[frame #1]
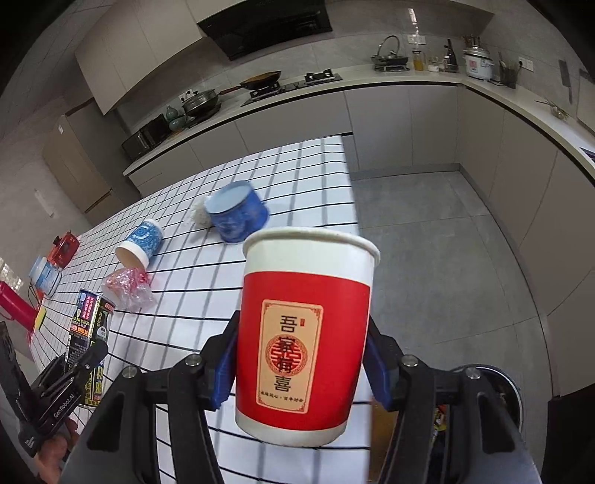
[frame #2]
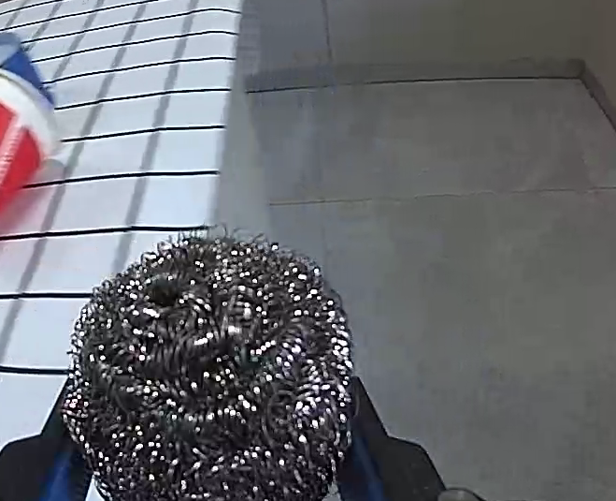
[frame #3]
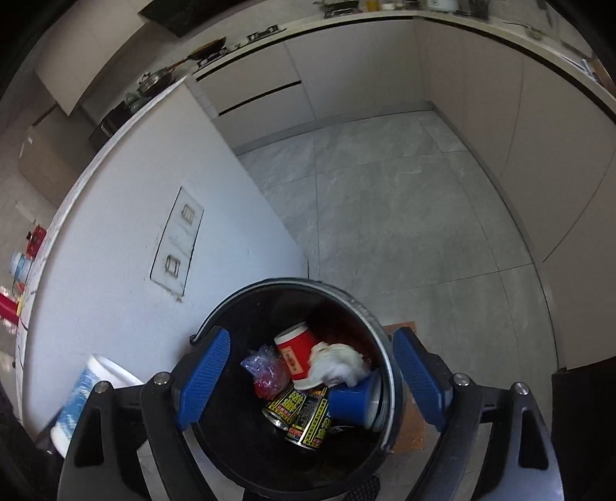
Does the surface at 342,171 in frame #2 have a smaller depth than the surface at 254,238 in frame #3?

No.

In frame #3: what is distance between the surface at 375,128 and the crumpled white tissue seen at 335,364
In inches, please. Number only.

62.2

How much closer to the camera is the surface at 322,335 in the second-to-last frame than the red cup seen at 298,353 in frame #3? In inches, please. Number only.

8.1

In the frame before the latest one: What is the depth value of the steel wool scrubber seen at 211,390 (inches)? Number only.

3.3

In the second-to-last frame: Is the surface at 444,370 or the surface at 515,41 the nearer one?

surface at 444,370

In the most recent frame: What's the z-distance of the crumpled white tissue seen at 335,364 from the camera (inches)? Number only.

10.7

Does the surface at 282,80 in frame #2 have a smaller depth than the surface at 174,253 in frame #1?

No.

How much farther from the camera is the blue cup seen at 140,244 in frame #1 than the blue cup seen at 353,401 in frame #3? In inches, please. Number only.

2.5

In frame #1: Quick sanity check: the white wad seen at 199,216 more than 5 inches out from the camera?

Yes.

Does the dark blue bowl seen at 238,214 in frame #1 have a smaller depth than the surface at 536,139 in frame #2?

Yes.

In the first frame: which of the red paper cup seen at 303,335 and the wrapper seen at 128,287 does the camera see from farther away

wrapper

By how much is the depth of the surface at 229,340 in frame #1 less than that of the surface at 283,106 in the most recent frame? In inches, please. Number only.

50.8

